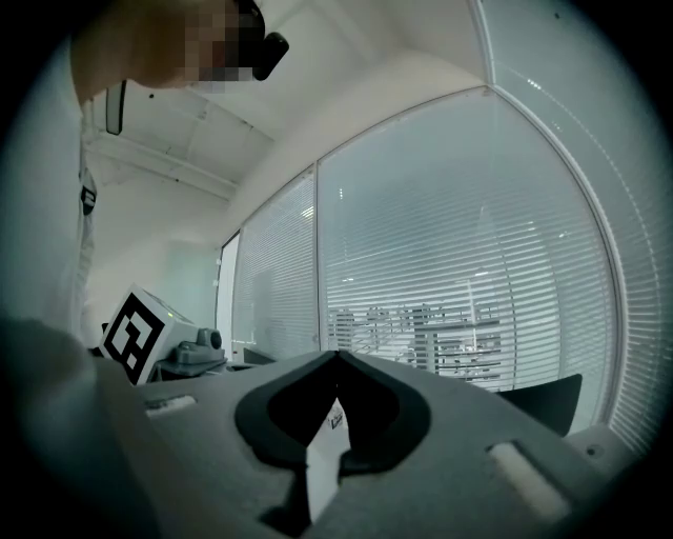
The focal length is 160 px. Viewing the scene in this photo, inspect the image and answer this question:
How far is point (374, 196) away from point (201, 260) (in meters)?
2.23

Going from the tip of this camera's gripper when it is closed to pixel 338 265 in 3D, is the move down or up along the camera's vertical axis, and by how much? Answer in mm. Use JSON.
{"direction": "up", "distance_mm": 62}

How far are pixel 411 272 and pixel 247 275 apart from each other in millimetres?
1206

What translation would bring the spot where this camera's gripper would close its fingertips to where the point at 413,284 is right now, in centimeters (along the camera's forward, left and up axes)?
(38.9, -25.8, -0.3)

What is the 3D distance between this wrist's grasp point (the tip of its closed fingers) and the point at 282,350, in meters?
0.86

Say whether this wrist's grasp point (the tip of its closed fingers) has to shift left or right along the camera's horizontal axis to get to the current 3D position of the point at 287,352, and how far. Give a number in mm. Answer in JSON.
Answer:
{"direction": "left", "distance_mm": 265}

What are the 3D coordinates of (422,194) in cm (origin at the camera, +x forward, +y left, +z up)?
(52.4, -31.6, 27.7)

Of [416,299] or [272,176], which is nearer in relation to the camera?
[416,299]

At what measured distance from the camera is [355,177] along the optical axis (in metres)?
0.73

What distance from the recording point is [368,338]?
55.1cm

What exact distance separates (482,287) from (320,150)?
1194mm

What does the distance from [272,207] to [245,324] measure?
37.09 inches

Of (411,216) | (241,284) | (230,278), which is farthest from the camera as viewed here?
(230,278)

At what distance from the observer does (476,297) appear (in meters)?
0.37

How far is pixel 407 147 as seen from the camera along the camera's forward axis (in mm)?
588

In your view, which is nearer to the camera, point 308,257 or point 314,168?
point 308,257

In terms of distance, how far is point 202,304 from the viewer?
160.9cm

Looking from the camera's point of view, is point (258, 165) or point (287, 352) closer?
point (287, 352)

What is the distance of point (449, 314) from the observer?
0.41 m

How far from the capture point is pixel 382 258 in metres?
0.58

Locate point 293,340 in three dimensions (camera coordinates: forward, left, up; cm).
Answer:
(76.2, 22.8, -37.5)

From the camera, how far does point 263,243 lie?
1130mm

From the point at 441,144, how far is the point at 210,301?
2561mm

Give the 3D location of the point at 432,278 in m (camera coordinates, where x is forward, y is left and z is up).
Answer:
(0.462, -0.302, -0.034)

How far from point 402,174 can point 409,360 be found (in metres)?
0.71

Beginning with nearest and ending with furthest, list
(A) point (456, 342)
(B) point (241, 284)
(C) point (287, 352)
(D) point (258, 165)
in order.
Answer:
1. (A) point (456, 342)
2. (C) point (287, 352)
3. (B) point (241, 284)
4. (D) point (258, 165)

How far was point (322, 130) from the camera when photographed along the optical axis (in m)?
1.02
